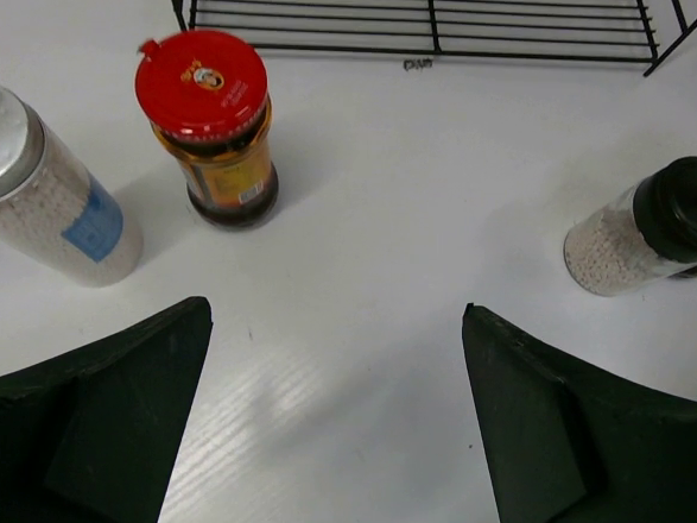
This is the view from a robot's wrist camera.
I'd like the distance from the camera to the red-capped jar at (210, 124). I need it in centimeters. Roughly 22.9 cm from the viewpoint.
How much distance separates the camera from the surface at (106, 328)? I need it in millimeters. 322 mm, roughly.
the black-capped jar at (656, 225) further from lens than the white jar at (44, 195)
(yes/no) yes
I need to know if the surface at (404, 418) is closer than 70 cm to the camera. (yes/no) yes
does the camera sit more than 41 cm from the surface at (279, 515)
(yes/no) no
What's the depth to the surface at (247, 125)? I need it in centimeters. Looks like 23.7 cm.
